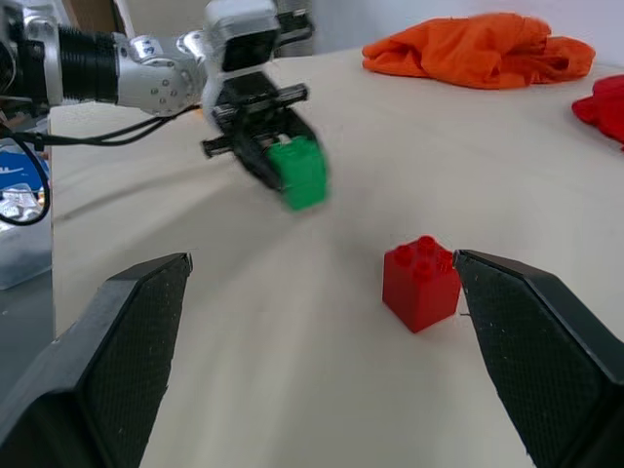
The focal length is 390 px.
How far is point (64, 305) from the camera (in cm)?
25.4
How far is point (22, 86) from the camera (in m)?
0.285
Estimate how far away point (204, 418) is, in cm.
18.3
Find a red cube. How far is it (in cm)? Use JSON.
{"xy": [418, 283], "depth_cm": 19.5}
